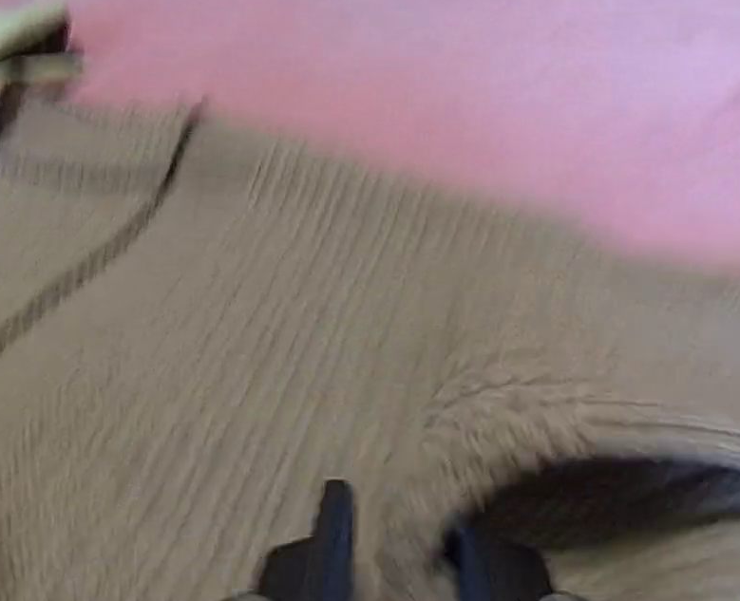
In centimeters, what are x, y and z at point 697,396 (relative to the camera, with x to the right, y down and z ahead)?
(10.8, 3.0, 16.7)

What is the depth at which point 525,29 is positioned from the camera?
421 millimetres

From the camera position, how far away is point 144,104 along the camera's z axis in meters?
0.36

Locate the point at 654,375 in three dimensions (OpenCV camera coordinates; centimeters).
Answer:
(9.5, 2.4, 17.5)

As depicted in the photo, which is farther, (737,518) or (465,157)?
(465,157)

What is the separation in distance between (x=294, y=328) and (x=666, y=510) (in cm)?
13.6

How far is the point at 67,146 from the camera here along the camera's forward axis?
30.0cm

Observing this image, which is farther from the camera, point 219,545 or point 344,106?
point 344,106

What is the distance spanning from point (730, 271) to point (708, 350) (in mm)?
61

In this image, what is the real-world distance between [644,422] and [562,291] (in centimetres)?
10.1

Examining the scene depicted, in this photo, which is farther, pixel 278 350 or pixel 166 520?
pixel 278 350

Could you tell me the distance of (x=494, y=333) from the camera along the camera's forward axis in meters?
0.19

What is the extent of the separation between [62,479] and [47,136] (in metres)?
0.23

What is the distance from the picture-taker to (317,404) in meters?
0.18

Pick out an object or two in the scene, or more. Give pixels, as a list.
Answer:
- sleeve (636,452)

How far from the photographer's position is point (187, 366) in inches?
7.76

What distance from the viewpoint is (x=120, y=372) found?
0.20 m

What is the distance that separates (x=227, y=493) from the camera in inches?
6.41
